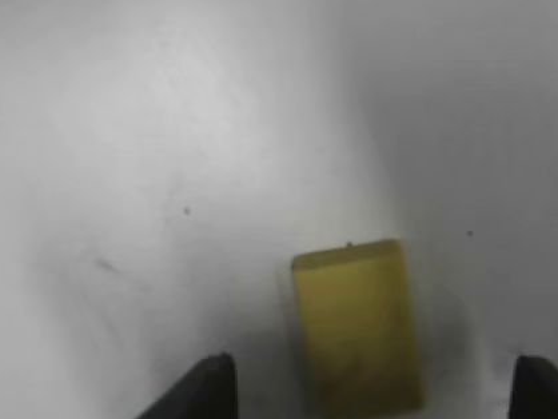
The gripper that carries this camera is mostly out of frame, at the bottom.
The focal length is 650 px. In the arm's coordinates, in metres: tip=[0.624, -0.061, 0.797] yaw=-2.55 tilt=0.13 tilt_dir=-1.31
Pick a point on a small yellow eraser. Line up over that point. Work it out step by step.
Small yellow eraser: at (355, 327)
Going straight down, the gripper lands at: (366, 363)
Gap right in the picture ≈ -0.002 m
Gap up in the picture ≈ 0.007 m
Picture right, in the arm's axes = (cos(yaw), sin(yaw)) = (cos(-2.55), sin(-2.55)) = (-0.830, -0.558)
Picture up, in the arm's axes = (-sin(yaw), cos(yaw)) = (0.558, -0.830)
Move = gap right * picture right + gap up * picture up = -0.002 * (-0.830, -0.558) + 0.007 * (0.558, -0.830) = (0.006, -0.005) m
New position = tip + move = (0.624, -0.061) + (0.006, -0.005) = (0.630, -0.066) m
Length of the move = sqrt(0.006^2 + (-0.005)^2) = 0.008 m
Lined up to begin with (within 0.02 m)? 0.008 < 0.02, so yes
